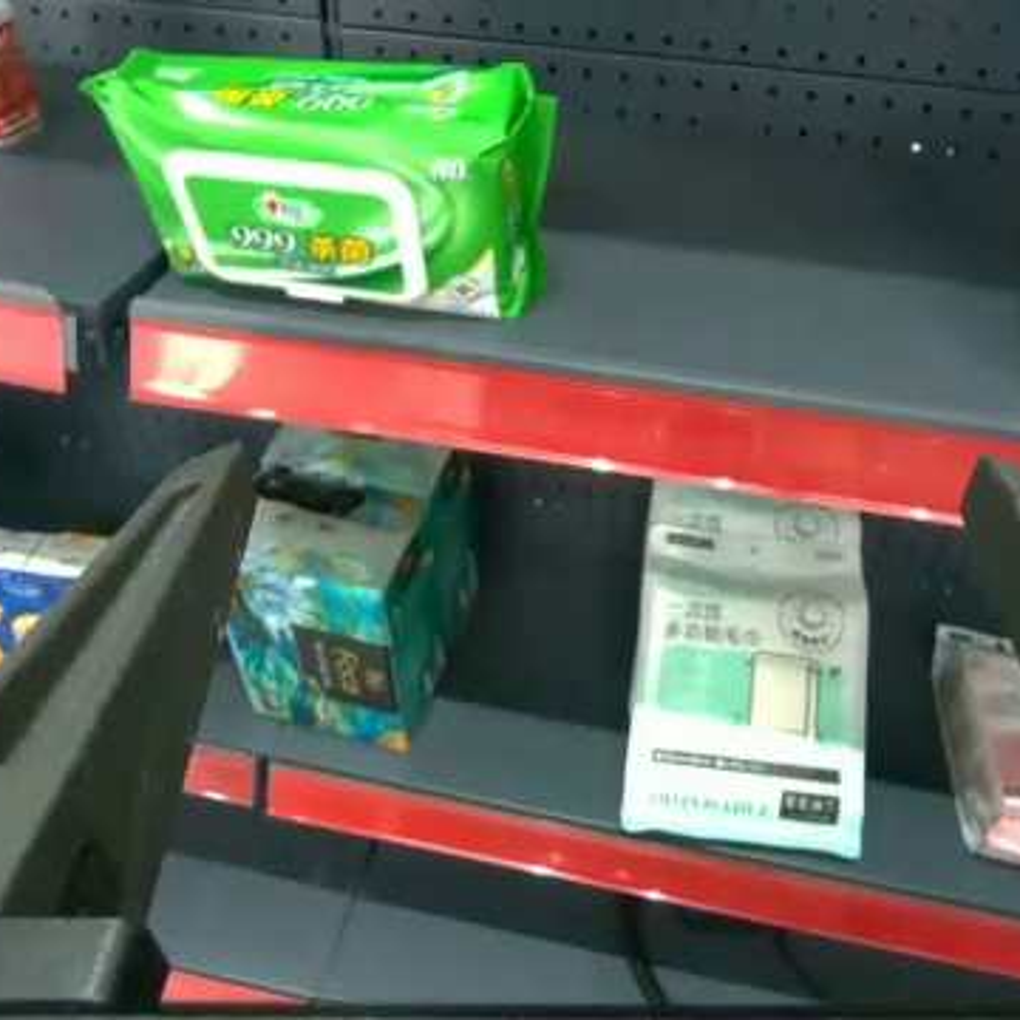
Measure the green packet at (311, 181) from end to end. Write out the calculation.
Real size ~ 17.5 cm
Edges: (136, 175), (541, 191)
Size in the image = sqrt((541 - 136)**2 + (191 - 175)**2) = 405 px
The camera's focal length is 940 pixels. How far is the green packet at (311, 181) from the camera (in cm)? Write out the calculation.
Distance = focal length * real size / size in the image = 940 * 17.5 / 405 = 40.6 cm
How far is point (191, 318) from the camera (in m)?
0.425
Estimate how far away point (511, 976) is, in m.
0.896
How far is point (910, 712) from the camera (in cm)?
75.1
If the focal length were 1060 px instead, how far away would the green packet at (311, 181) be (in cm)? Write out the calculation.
Distance = focal length * real size / size in the image = 1060 * 17.5 / 405 = 45.8 cm
